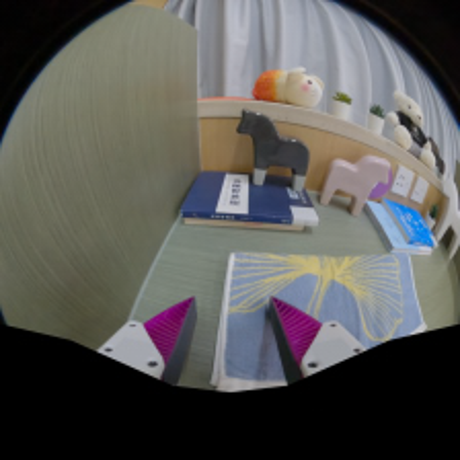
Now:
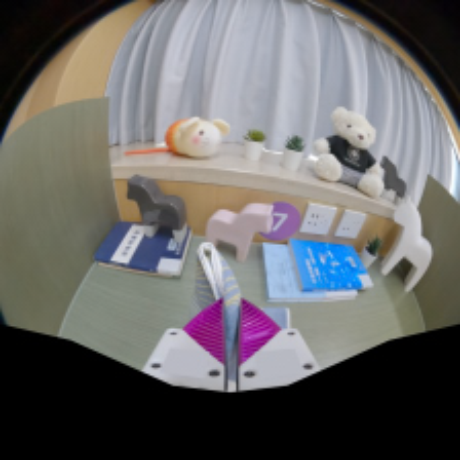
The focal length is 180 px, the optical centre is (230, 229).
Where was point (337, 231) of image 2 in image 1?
[412, 194]
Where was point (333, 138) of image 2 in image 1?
[400, 114]
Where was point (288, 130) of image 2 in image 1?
hidden
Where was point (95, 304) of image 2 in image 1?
[197, 281]
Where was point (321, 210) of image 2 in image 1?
[405, 173]
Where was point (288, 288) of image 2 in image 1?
[400, 240]
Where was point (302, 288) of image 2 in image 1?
[408, 240]
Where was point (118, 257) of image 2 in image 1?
[225, 208]
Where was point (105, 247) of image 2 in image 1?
[199, 198]
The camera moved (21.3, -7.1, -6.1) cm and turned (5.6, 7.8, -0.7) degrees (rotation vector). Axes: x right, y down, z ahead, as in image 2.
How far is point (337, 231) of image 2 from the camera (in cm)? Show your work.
Same point in image 1: (412, 194)
Lens distortion: too large to triangulate
Depth by eye ≈ 45.1 cm
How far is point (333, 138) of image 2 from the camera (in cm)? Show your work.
Same point in image 1: (400, 114)
Lens distortion: too large to triangulate
Depth by eye ≈ 41.3 cm
